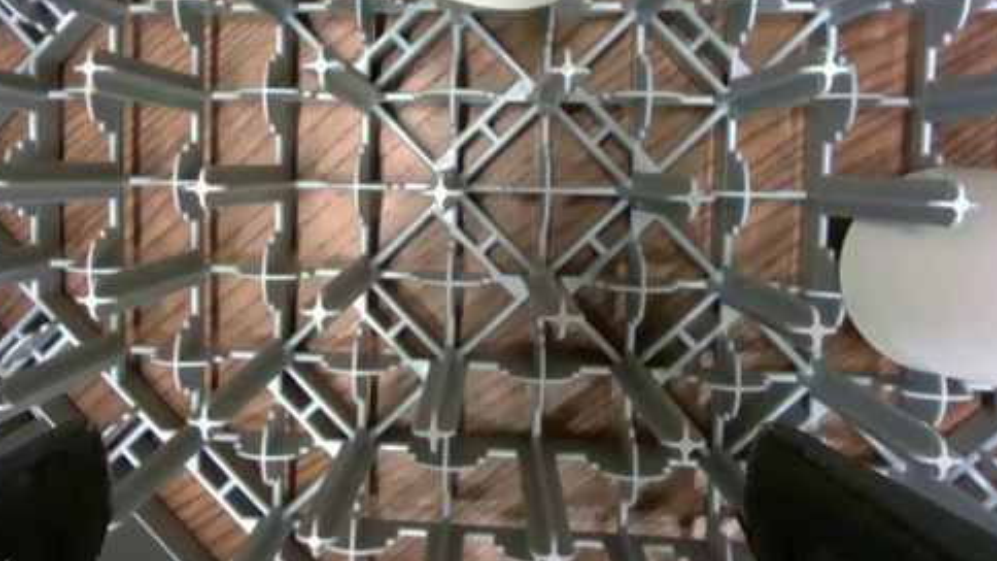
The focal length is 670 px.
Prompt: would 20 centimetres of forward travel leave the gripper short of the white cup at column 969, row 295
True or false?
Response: False.

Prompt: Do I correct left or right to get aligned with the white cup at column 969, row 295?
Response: Going by the photo, right.

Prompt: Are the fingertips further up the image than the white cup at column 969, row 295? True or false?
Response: False.

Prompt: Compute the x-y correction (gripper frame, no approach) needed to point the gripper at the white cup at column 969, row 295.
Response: Shift 15.5 centimetres to the right and 2.9 centimetres down.

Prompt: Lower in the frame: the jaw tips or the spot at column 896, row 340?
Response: The jaw tips are lower in the frame.

